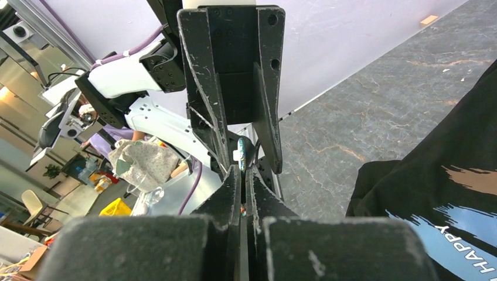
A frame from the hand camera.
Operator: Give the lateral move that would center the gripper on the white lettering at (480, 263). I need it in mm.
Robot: 238 to the right
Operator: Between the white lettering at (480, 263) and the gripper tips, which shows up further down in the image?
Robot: the white lettering at (480, 263)
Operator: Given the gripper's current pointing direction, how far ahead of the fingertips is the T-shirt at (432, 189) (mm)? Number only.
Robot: 67
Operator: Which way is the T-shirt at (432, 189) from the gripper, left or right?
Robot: right
